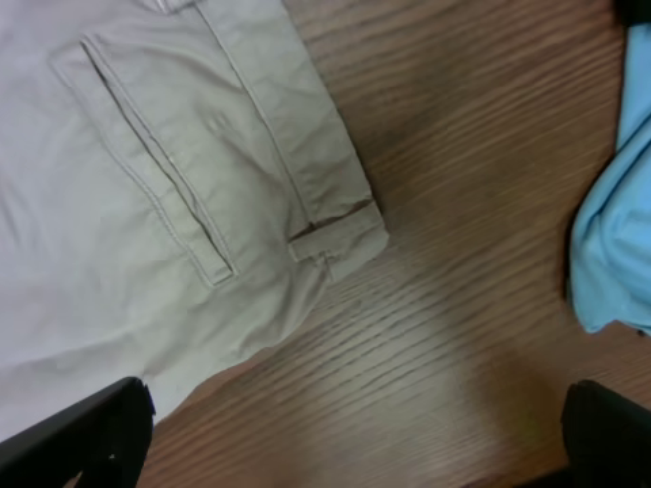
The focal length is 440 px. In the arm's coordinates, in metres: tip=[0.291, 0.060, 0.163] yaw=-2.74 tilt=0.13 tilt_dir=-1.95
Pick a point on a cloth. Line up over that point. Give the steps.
Cloth: pixel (153, 216)
Going straight down, the gripper lands at: (332, 204)
Gap right in the picture: about -0.104 m
Gap up in the picture: about -0.006 m
Picture right, in the arm's axes = (cos(yaw), sin(yaw)) = (cos(-2.74), sin(-2.74)) = (-0.920, -0.391)
Picture up, in the arm's axes = (-sin(yaw), cos(yaw)) = (0.391, -0.920)
Move = gap right * picture right + gap up * picture up = -0.104 * (-0.920, -0.391) + (-0.006) * (0.391, -0.920) = (0.093, 0.046) m
Goal = tip + move = (0.291, 0.060) + (0.093, 0.046) = (0.384, 0.106) m
Length of the move = sqrt(0.093^2 + 0.046^2) = 0.104 m
Lined up before moving (within 0.02 m)? 0.104 >= 0.02, so no
